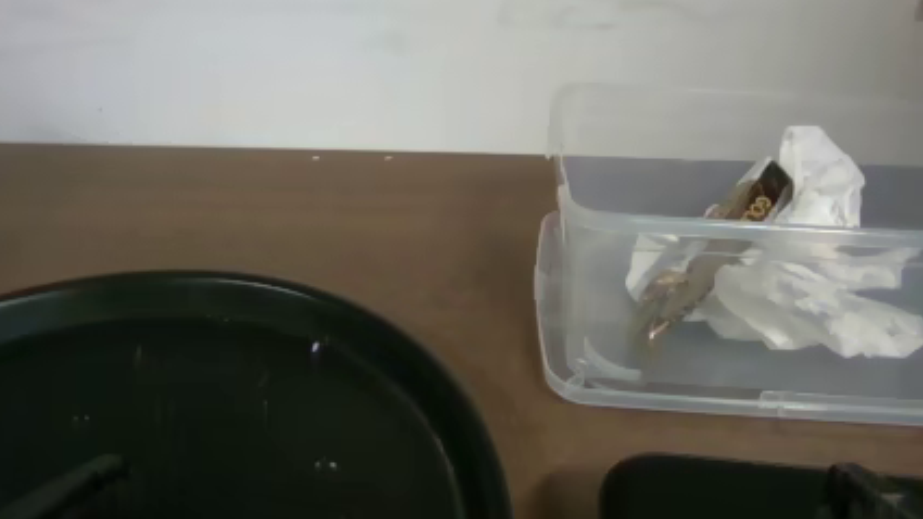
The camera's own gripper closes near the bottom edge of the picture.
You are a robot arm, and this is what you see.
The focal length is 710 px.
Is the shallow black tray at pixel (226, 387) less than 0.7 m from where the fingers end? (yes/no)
Yes.
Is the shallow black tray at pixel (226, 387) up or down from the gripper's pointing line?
Down.
